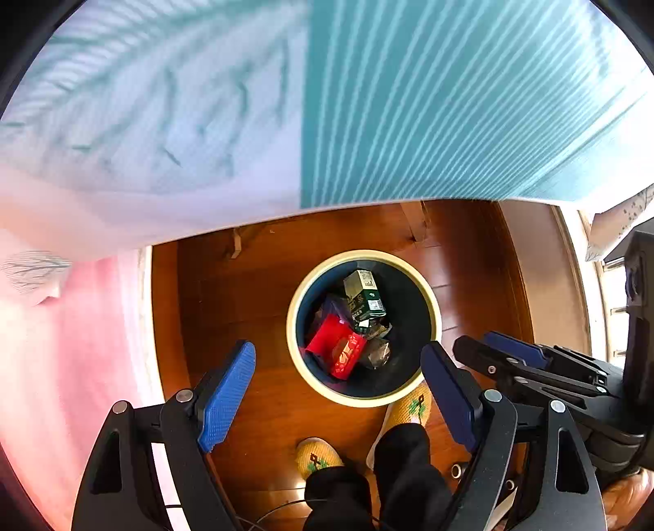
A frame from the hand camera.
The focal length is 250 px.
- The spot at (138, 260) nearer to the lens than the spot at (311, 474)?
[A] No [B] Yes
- [B] Yes
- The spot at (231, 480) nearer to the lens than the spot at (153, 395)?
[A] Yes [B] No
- [B] No
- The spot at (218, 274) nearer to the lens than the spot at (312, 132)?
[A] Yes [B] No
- [B] No
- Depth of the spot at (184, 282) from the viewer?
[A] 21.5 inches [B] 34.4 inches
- [A] 21.5 inches
